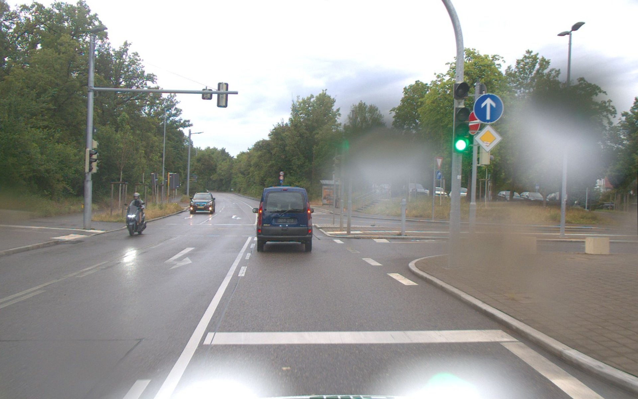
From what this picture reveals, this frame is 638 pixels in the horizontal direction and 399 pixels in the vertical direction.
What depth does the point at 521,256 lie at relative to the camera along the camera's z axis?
12.9 m

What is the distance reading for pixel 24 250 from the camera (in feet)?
49.1

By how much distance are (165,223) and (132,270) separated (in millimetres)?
17969

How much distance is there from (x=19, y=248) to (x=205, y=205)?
2704 centimetres

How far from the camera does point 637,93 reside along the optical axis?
35.2 meters

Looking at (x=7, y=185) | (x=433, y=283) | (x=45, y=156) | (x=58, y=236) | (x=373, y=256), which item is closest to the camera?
(x=433, y=283)

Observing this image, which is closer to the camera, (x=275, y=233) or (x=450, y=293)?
(x=450, y=293)

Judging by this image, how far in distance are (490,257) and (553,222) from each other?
63.9ft

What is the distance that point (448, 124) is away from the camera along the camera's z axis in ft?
130

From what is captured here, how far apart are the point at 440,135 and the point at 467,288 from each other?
3502cm

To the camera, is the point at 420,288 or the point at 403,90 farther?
the point at 403,90

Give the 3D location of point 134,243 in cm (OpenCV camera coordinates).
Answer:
(-617, 145, 1748)

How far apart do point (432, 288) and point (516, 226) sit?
801 inches

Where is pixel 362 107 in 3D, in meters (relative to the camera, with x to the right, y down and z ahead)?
(5.63, -12.37, 78.39)

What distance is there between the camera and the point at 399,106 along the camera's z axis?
1938 inches

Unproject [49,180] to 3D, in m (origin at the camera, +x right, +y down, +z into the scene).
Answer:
(-18.00, -0.99, 35.16)

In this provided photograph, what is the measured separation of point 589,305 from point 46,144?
3606cm

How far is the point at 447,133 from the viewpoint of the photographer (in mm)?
39512

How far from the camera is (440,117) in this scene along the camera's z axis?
3972cm

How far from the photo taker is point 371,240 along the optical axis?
757 inches

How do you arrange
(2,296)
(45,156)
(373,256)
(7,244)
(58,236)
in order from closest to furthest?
(2,296) → (373,256) → (7,244) → (58,236) → (45,156)

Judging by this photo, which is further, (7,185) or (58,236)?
(7,185)

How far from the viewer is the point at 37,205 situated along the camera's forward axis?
1111 inches
